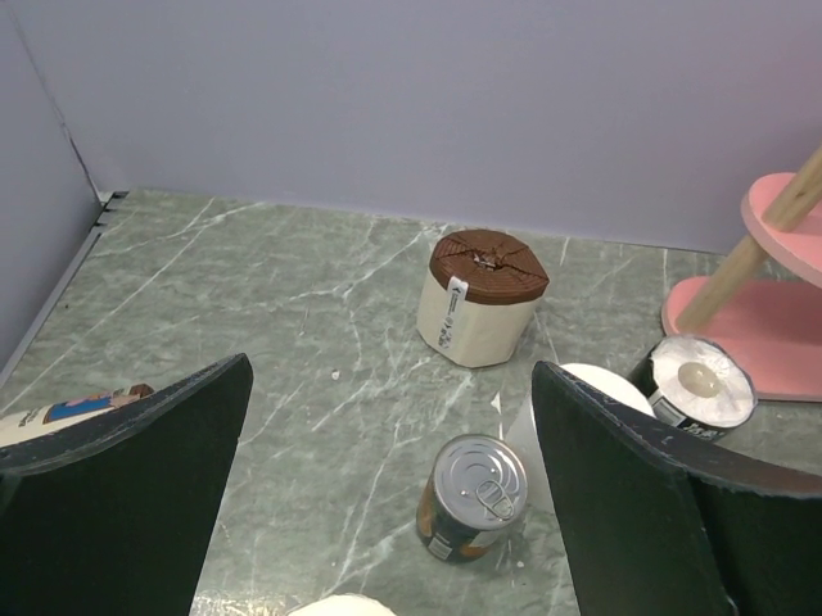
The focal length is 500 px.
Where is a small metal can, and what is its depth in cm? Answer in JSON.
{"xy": [475, 493], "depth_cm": 37.4}
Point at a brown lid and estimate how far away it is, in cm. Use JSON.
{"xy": [504, 275], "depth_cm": 50.9}
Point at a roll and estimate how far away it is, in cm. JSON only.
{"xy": [698, 390], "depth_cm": 45.9}
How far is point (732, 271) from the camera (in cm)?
52.1
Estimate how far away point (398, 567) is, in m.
0.43
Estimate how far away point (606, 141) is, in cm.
62.2
